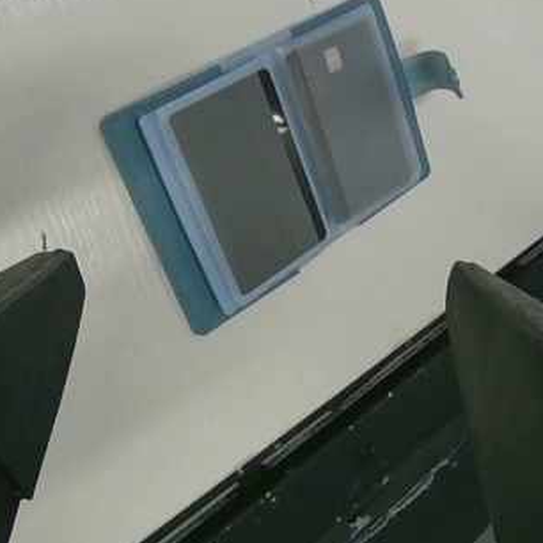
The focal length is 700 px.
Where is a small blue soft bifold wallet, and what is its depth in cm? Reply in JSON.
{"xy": [268, 151], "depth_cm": 30.5}
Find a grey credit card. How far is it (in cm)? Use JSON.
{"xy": [233, 137], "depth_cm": 29.4}
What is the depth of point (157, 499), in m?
0.296
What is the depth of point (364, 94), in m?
0.338
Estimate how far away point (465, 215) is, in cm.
40.1
